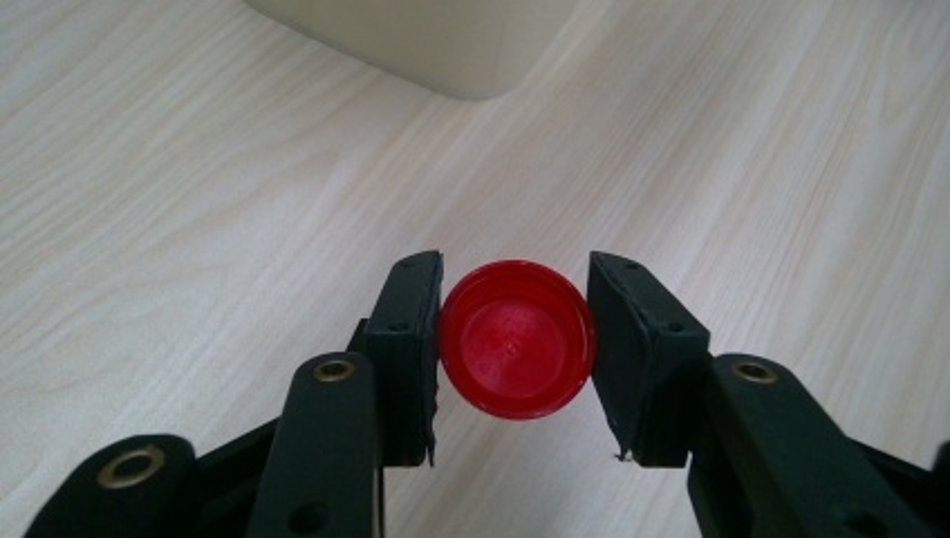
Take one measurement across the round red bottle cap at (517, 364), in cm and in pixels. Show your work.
Actual size ≈ 3.0 cm
Edge pixels: (517, 261), (517, 420)
Apparent size = 420 − 261 = 159 px
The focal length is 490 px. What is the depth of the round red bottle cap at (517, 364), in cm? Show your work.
Depth = focal length × actual size / apparent size = 490 × 3.0 / 159 = 9.2 cm
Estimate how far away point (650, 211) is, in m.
0.18
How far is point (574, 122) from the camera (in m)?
0.20
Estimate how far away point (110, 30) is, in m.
0.20
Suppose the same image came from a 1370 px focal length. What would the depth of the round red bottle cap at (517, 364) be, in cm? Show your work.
Depth = focal length × actual size / apparent size = 1370 × 3.0 / 159 = 25.8 cm
